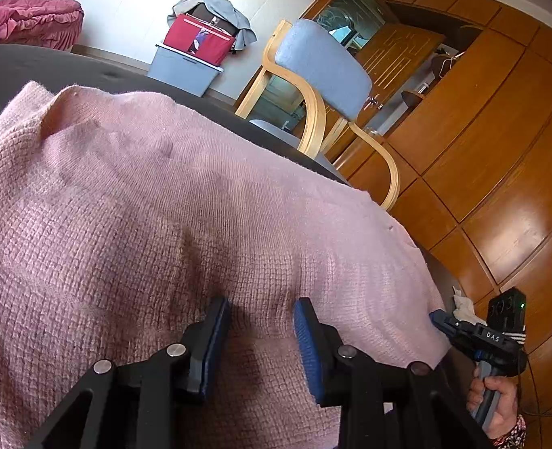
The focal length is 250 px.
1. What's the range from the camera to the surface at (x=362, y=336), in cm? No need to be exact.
15 centimetres
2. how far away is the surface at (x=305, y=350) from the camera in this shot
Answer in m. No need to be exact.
0.09 metres
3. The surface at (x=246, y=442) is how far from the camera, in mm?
71 millimetres
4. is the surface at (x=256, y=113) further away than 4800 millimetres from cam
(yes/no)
no
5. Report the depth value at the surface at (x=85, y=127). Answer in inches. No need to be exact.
4 inches
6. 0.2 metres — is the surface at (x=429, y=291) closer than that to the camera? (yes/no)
no
